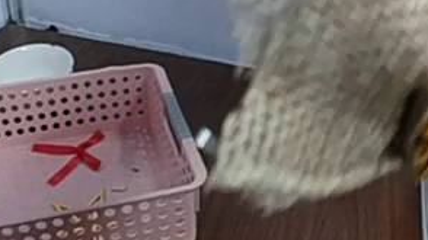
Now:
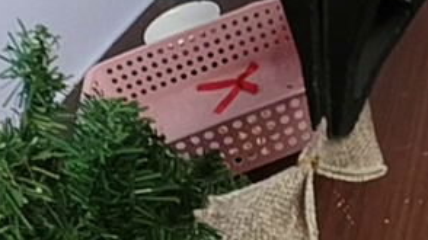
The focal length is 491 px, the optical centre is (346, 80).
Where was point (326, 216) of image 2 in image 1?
out of view
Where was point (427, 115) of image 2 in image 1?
[285, 235]
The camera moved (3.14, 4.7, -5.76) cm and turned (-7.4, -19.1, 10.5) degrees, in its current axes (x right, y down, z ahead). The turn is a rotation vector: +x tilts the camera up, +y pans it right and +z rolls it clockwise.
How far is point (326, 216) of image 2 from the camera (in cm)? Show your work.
Same point in image 1: out of view, so can't triangulate
Depth ≈ 44.3 cm
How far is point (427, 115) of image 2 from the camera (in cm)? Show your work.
Same point in image 1: (285, 235)
Lens distortion: too large to triangulate
Depth ≈ 52.3 cm
